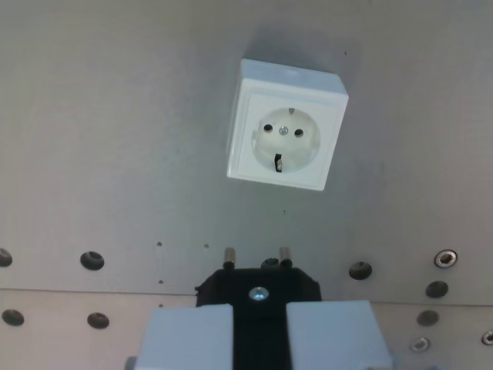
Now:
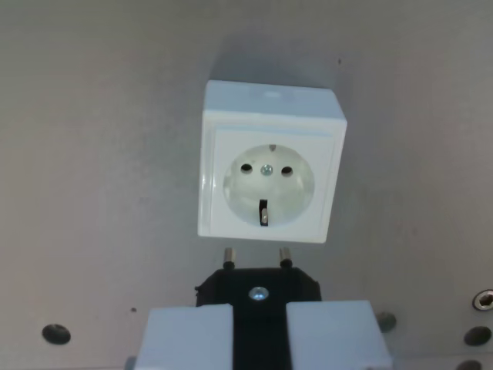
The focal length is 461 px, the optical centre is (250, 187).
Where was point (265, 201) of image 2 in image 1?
[279, 155]
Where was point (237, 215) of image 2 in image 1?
[259, 162]
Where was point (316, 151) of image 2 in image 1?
[323, 116]
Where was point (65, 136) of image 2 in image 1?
[123, 93]
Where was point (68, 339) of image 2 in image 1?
[102, 265]
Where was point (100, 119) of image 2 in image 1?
[153, 82]
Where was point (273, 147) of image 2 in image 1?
[292, 111]
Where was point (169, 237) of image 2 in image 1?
[195, 184]
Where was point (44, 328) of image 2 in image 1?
[82, 255]
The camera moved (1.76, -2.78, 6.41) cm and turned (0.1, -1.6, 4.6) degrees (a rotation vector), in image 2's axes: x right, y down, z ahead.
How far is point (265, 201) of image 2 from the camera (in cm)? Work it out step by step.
In image 1: (279, 155)
Lens distortion: small
With the camera's turn undone = (279, 155) rotated by (-0.1, 1.6, -4.6) degrees = (289, 153)
Shift in y = 153 − 201 = -48 px
Pixels from centre = 153 − 187 = -34 px
Depth = (focal length × move down − pixels from centre × move ahead) ÷ shift = (461 × (-2.78) − (-34) × 6.41) ÷ (-48) = (-1281.58 − (-217.94)) ÷ (-48) = -1063.64 ÷ (-48) = 22.2 cm
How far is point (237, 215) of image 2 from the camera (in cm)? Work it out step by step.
In image 1: (259, 162)
Lens distortion: small
With the camera's turn undone = (259, 162) rotated by (-0.1, 1.6, -4.6) degrees = (270, 162)
Shift in y = 162 − 215 = -53 px
Pixels from centre = 162 − 187 = -25 px
Depth = (focal length × move down − pixels from centre × move ahead) ÷ shift = (461 × (-2.78) − (-25) × 6.41) ÷ (-53) = (-1281.58 − (-160.25)) ÷ (-53) = -1121.33 ÷ (-53) = 21.2 cm
